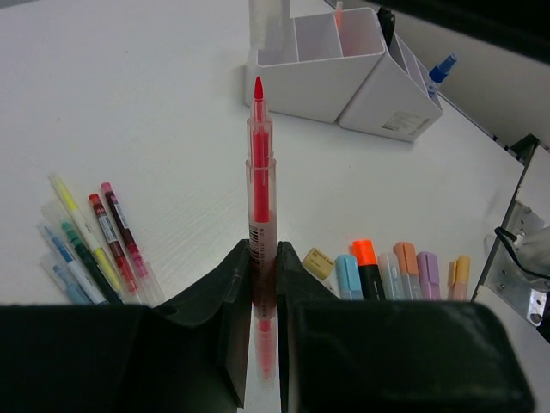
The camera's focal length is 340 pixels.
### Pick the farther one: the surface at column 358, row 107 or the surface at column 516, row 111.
surface at column 516, row 111

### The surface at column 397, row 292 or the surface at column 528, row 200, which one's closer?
surface at column 397, row 292

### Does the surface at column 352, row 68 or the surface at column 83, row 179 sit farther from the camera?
surface at column 352, row 68

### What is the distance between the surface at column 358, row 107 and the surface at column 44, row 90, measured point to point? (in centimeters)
39.7

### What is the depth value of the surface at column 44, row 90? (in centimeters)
38.5

